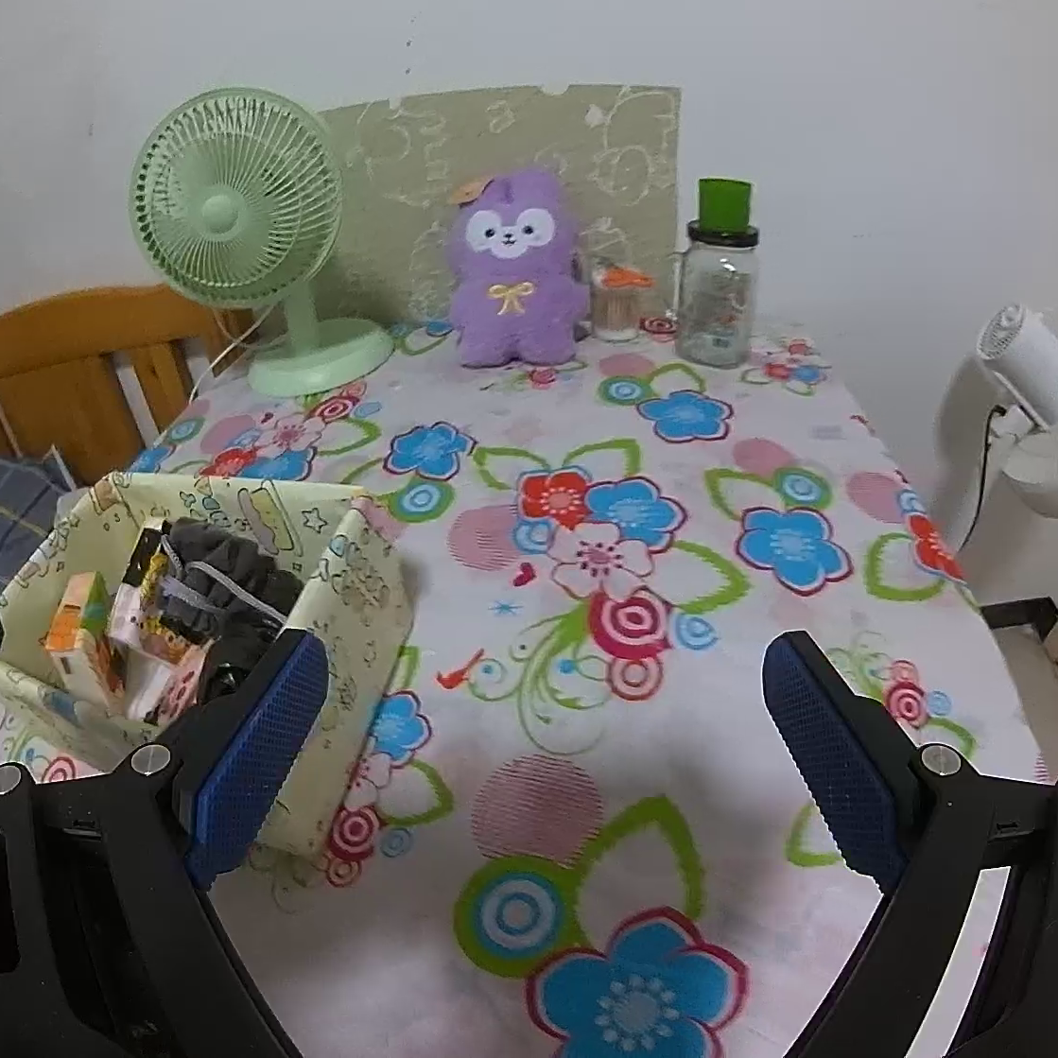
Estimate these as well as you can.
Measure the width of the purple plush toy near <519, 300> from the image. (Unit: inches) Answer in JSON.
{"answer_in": 4.9}

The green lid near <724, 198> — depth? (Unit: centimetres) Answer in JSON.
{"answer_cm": 47.7}

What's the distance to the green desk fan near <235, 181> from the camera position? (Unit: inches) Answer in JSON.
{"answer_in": 15.7}

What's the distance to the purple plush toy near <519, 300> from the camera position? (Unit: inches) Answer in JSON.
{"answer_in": 21.7}

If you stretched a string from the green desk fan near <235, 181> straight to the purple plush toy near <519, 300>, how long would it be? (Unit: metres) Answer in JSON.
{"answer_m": 0.294}

